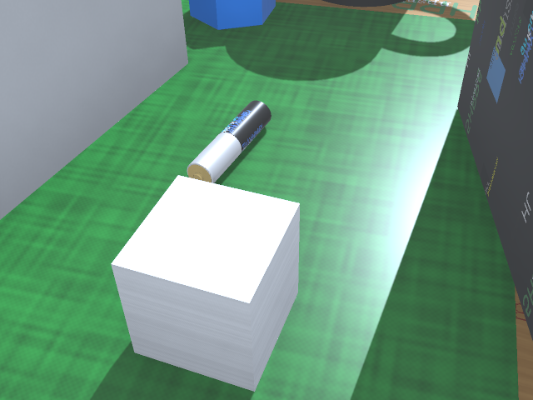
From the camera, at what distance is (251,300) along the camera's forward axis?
138 millimetres

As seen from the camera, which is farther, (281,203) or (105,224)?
(105,224)

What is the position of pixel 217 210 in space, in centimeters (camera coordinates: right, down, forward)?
(-1.2, 0.3, 16.0)

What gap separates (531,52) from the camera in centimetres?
17.3

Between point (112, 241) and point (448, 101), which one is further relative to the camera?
point (448, 101)

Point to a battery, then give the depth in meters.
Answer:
(230, 142), 0.223 meters

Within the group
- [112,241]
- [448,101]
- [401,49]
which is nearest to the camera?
[112,241]

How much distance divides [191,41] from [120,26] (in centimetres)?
6.9

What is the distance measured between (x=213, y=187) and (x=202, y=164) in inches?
1.90

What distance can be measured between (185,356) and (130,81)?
0.129 meters

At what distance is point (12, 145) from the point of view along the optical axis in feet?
0.672

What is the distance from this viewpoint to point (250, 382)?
157 mm

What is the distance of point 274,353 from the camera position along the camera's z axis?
0.551ft

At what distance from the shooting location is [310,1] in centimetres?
33.3

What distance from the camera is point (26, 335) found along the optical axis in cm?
17.4

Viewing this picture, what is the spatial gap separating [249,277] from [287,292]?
31mm

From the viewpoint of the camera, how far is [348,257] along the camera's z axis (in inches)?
7.63

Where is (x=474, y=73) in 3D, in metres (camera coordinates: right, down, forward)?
(0.075, -0.046, 0.230)
